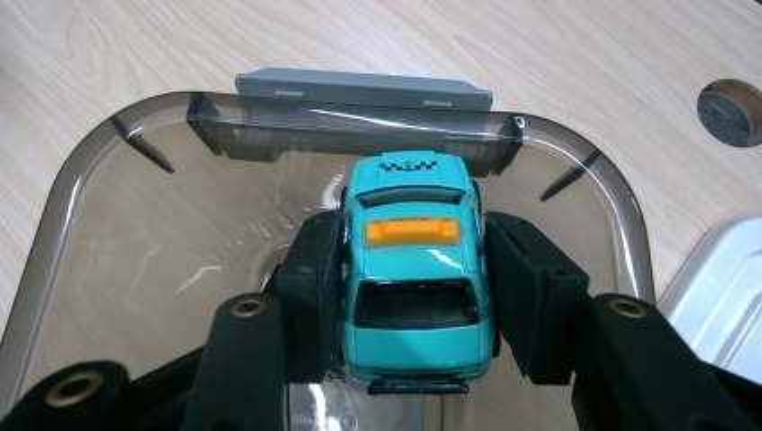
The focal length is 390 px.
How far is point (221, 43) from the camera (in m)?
0.27
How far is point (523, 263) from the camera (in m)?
0.08
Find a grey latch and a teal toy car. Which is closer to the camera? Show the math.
Grey latch: pixel (360, 88), depth: about 13.1 cm
Teal toy car: pixel (412, 270), depth: about 8.6 cm
Compare the depths: 8.6 < 13.1
Closer: teal toy car
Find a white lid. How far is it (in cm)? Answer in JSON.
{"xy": [717, 288], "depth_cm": 21.8}
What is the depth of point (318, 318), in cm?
7.2
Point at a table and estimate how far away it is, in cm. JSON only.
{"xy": [135, 54], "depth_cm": 26.8}
